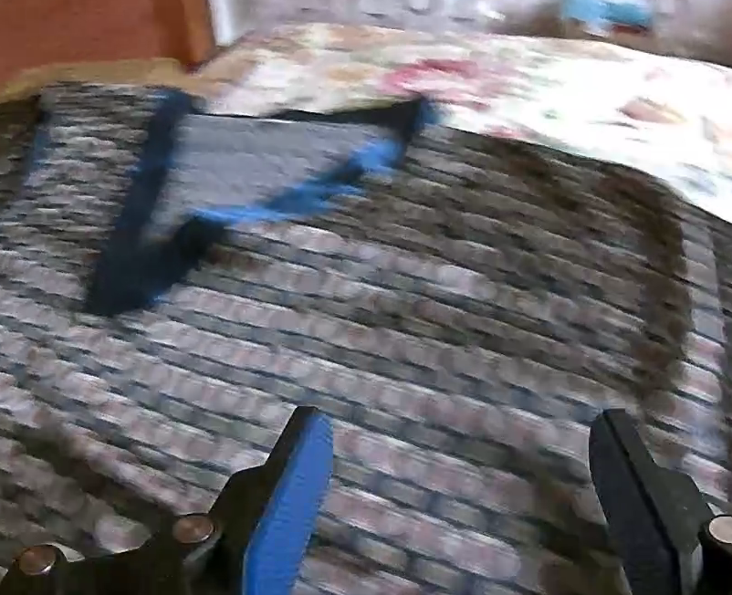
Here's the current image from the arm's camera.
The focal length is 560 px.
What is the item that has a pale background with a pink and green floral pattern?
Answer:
A floral-patterned cloth
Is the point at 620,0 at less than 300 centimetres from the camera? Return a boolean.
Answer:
true
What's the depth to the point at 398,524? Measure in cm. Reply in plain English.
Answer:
About 16.9 centimetres from the camera.
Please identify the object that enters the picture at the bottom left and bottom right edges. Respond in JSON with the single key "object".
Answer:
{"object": "gripper fingers"}
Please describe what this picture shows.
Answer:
The picture shows a blurred view of a brown and grey patterned garment with a black and blue V-shaped neckline, lying on a floral cloth, with the two fingers of a gripper in the foreground.
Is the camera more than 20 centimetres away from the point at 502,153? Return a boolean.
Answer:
true
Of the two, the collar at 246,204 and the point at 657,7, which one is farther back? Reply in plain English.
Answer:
The farther one is the point at 657,7.
